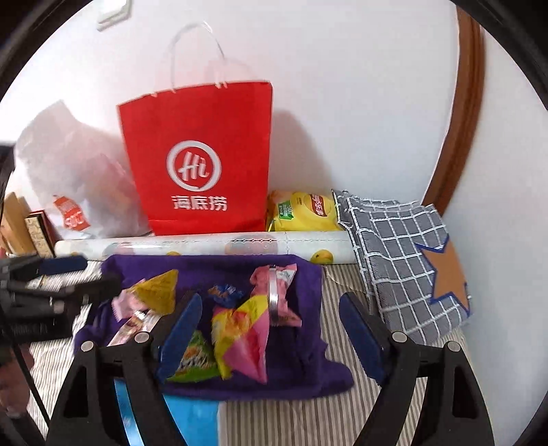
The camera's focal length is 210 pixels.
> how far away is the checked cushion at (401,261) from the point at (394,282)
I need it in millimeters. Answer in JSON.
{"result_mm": 59}
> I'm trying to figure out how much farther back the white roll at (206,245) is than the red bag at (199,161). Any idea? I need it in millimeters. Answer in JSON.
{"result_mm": 45}
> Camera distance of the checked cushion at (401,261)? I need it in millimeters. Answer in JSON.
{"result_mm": 325}
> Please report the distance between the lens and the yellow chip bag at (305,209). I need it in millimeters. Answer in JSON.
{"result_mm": 401}
